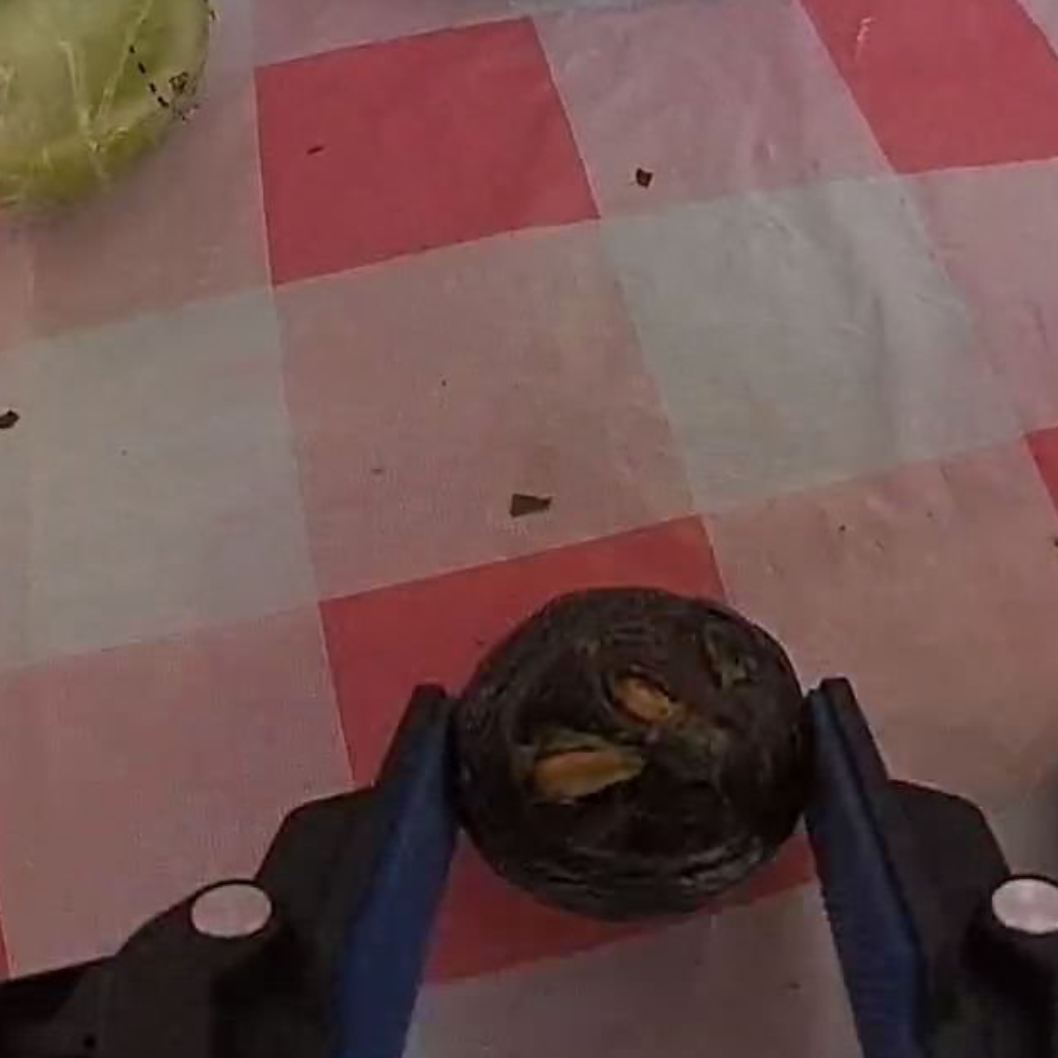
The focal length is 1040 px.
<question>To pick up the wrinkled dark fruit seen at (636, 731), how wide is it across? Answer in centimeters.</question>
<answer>3.8 cm.</answer>
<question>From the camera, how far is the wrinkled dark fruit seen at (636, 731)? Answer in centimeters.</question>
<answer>10.4 cm.</answer>
